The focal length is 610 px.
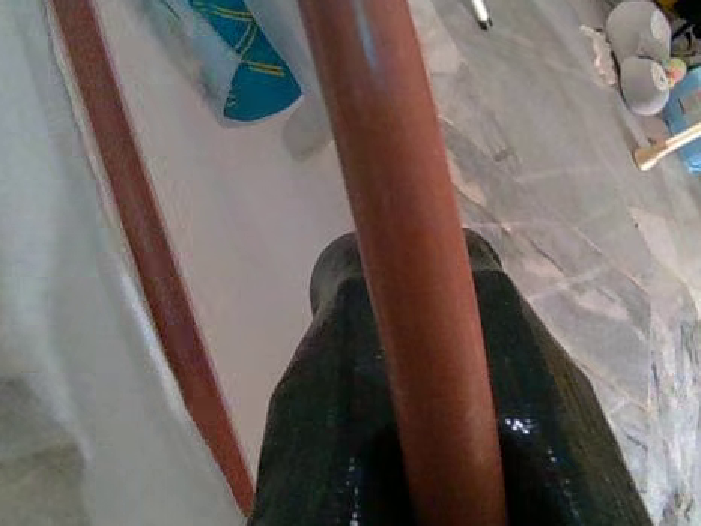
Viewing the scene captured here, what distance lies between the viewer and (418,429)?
58 mm

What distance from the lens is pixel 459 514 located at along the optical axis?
5.9 cm

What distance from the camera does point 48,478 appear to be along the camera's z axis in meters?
0.71

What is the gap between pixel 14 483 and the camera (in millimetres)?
698

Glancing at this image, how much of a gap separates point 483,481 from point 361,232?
0.03m

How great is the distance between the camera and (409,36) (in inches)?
2.58

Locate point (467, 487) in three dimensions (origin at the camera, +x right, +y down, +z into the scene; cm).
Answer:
(1.1, 2.1, 5.8)

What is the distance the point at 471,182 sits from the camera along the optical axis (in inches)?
47.81

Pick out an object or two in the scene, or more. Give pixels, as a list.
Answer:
- bar (378, 221)

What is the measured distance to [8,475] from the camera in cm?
69.7

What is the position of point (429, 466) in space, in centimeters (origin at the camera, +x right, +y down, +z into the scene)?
(0.8, 1.9, 5.9)

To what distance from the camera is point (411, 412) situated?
58 mm
